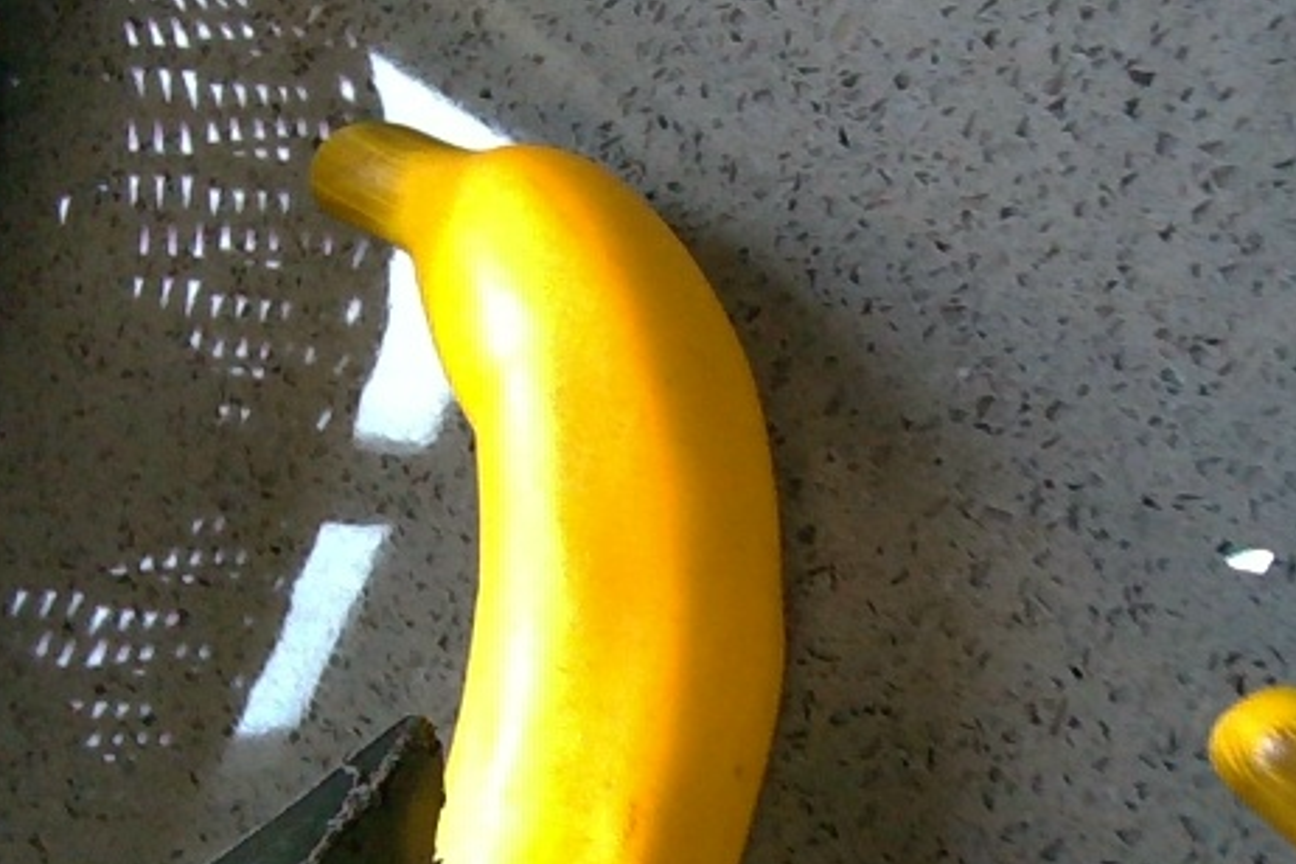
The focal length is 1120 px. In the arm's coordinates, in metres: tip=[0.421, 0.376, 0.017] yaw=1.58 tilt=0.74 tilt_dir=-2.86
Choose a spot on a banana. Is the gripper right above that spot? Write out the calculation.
Banana: at (624, 674)
Going straight down, the gripper lands at: (963, 738)
Offset right in the picture ≈ -0.034 m
Offset up in the picture ≈ 0.007 m
Picture right, in the arm's axes = (cos(yaw), sin(yaw)) = (cos(1.58), sin(1.58)) = (-0.009, 1.000)
Picture up, in the arm's axes = (-sin(yaw), cos(yaw)) = (-1.000, -0.009)
Move = offset right * picture right + offset up * picture up = -0.034 * (-0.009, 1.000) + 0.007 * (-1.000, -0.009) = (-0.007, -0.034) m
Goal = tip + move = (0.421, 0.376) + (-0.007, -0.034) = (0.414, 0.342) m
Distance to move = sqrt((-0.007)^2 + (-0.034)^2) = 0.035 m
Lined up (within 0.02 m)? 0.035 >= 0.02, so no
